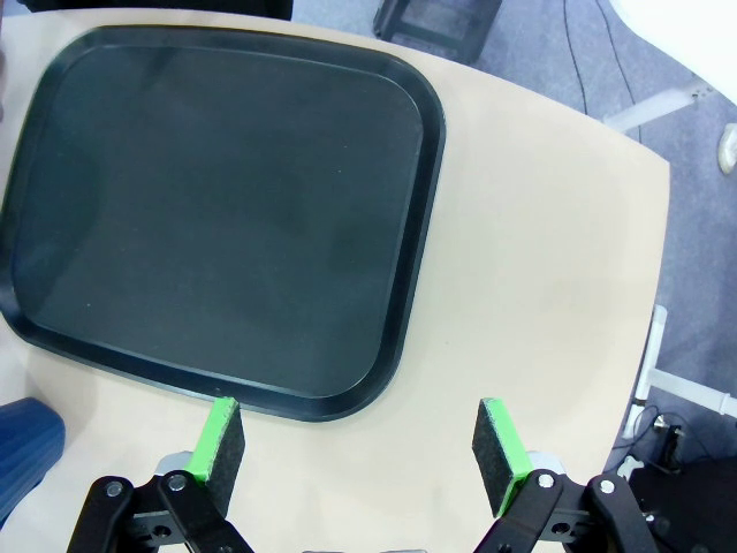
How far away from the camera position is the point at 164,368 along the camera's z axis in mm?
279

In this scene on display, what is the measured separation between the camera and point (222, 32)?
0.26 m

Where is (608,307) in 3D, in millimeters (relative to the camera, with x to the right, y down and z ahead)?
(205, 18, 316)

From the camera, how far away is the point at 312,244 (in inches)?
11.26

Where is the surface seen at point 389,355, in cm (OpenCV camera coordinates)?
(1.4, 4.9, 28.6)

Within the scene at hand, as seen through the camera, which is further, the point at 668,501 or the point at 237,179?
the point at 668,501

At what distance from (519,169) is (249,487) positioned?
0.33 meters

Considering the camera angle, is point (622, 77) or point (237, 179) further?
point (622, 77)

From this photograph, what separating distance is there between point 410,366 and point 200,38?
11.84 inches

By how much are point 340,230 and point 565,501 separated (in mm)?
229

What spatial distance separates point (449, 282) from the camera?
0.30m

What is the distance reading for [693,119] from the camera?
1.24m

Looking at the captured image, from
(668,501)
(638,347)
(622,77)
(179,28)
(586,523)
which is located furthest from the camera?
(622,77)

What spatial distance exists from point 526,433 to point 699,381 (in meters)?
1.62

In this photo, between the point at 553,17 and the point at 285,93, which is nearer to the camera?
the point at 285,93

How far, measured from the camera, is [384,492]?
1.003ft

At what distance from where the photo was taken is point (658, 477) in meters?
1.17

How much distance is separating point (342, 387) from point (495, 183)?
190 millimetres

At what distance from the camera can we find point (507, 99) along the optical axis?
0.30 meters

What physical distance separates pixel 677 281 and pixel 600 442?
1350 millimetres

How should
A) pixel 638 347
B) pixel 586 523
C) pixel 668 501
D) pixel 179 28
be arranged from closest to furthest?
pixel 586 523
pixel 179 28
pixel 638 347
pixel 668 501

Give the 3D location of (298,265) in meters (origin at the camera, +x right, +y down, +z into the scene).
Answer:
(-0.049, -0.014, 0.286)

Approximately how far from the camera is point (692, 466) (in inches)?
43.96
